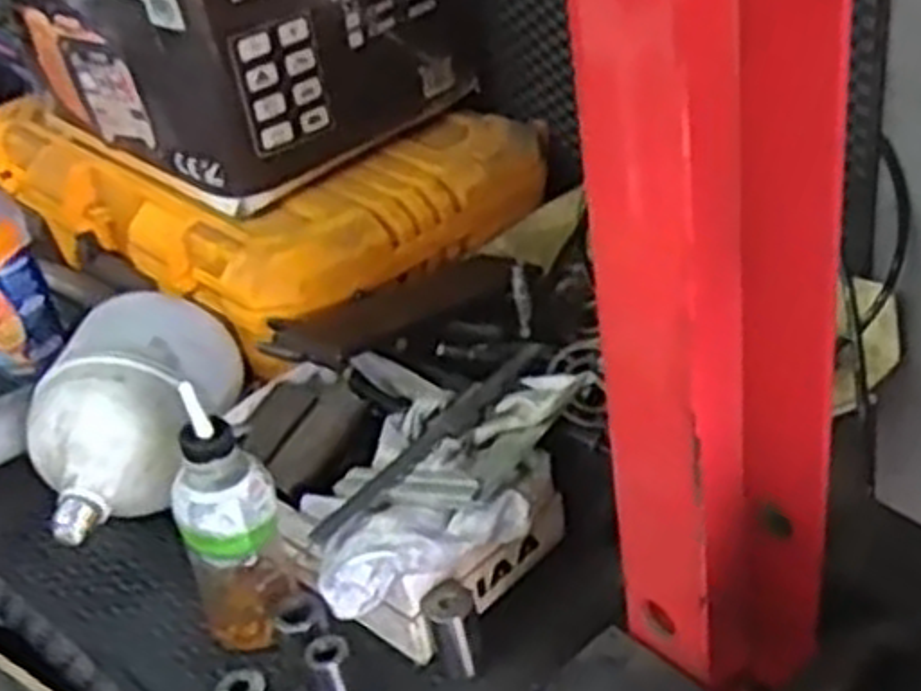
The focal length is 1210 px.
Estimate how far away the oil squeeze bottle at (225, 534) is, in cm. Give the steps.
Edges: (190, 383), (242, 654)
Real span ≈ 16.5 cm
Apparent span = √((242 - 190)² + (654 - 383)²) = 276 px
Depth = focal length · real span / apparent span = 1210 · 16.5 / 276 = 72.3 cm
